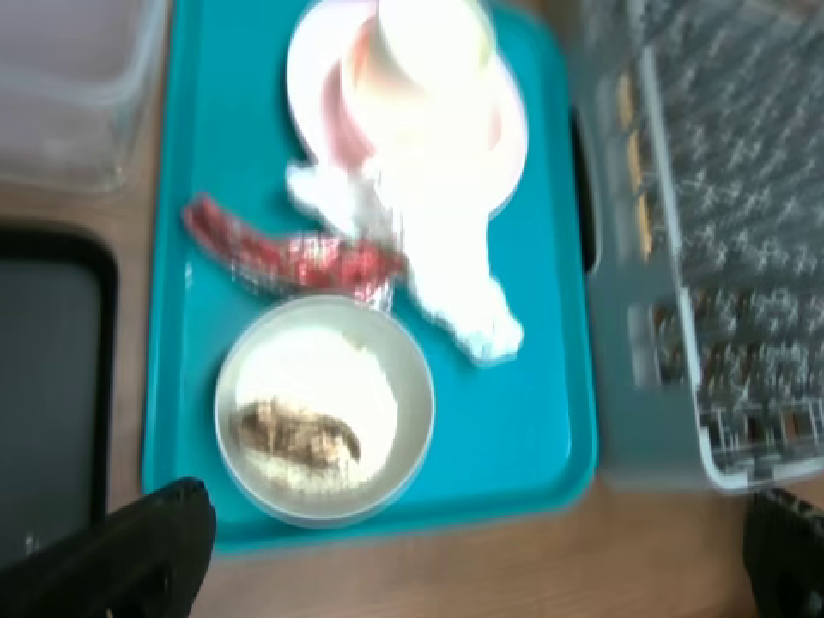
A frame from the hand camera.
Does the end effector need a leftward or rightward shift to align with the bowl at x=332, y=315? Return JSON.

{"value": "left"}

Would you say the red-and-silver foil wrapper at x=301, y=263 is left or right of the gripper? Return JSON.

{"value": "left"}

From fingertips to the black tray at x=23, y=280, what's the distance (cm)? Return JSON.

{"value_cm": 30.0}

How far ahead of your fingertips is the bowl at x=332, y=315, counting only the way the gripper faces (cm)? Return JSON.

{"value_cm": 23.0}

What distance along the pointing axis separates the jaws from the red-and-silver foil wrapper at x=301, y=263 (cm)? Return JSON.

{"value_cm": 23.7}

